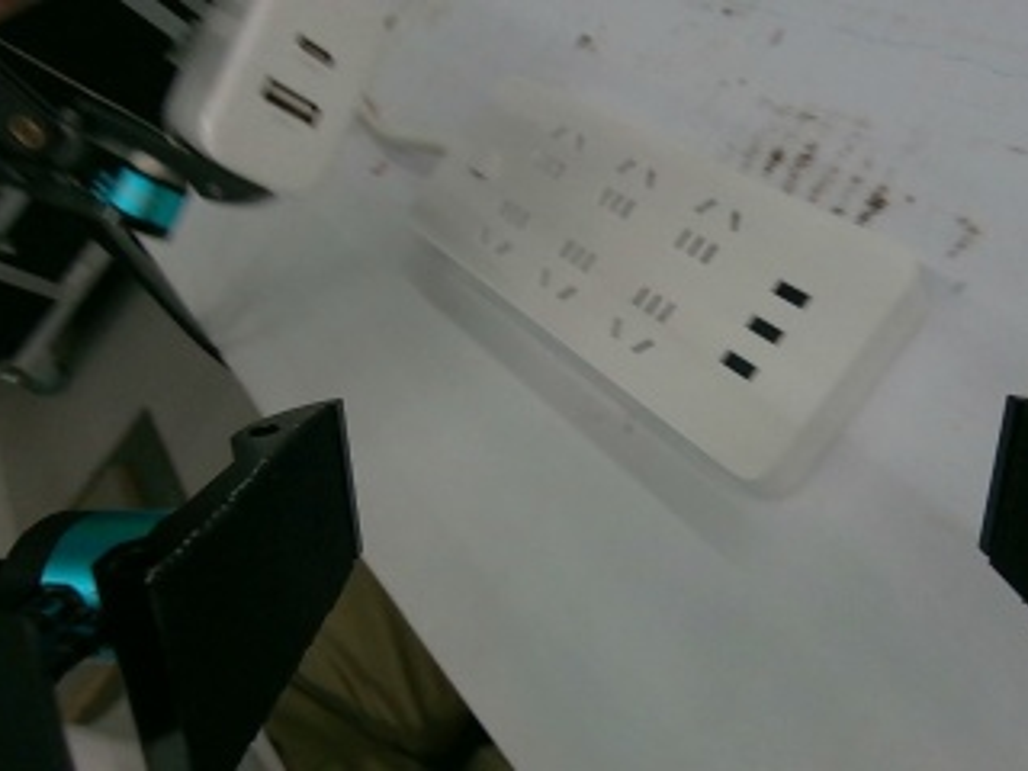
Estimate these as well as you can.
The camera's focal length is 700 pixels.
Query: Does the white charger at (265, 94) fall short of being as far from the camera as the satin white plastic power strip?
Result: Yes
Query: Would a camera move just long enough to touch the white charger be too short to touch the satin white plastic power strip?
Result: Yes
Query: Taking image rows numbered from the bottom, is the row of the satin white plastic power strip minus the row of the white charger positive or negative?
Result: Negative
Query: Would moving the gripper rightward in the image take it from the satin white plastic power strip toward the white charger?
Result: No
Query: Put a dot at the midpoint of the satin white plastic power strip and the white charger: is the white charger to the dot's left or right?
Result: Left
